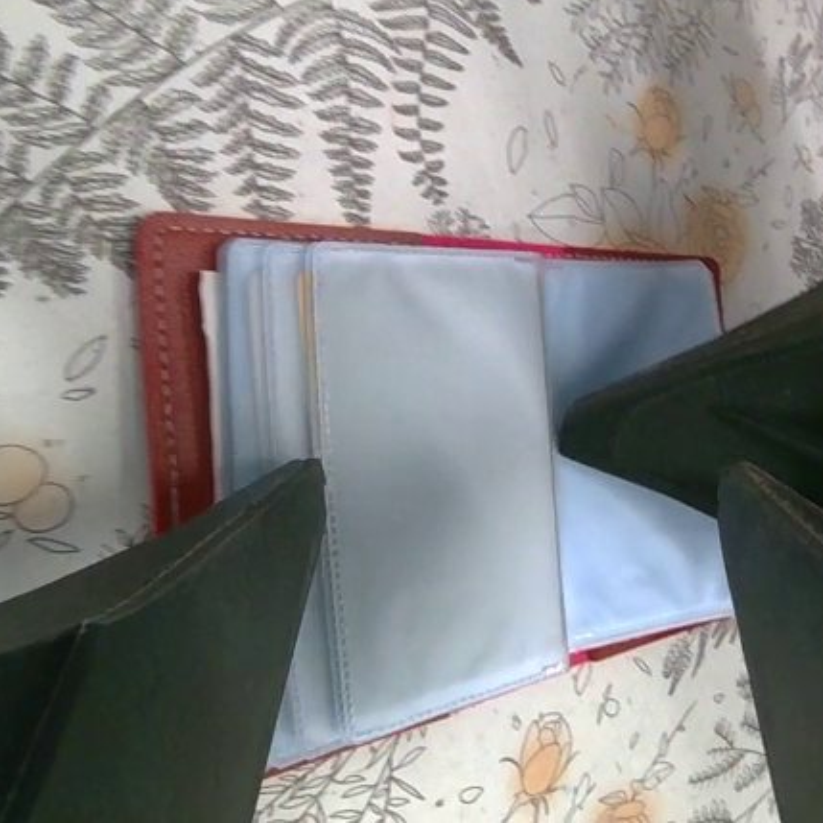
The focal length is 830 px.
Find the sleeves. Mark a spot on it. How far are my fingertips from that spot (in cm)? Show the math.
Where the fingertips would meet: pixel (521, 475), depth ≈ 14.9 cm
Sleeves: pixel (426, 459), depth ≈ 17.1 cm
Forward = object depth - fingertip depth = 17.1 - 14.9 = 2.2 cm
Right of the fingertips ≈ -2.0 cm
Down from the fingertips ≈ 0.0 cm
Distance = sqrt(forward^2 + right^2 + down^2) = sqrt(2.2^2 + (-2.0)^2 + 0.0^2) = 3.0 cm
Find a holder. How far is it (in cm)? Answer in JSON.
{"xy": [167, 363], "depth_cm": 14.7}
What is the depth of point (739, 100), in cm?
26.2
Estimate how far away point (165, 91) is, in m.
0.15
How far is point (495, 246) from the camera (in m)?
0.20
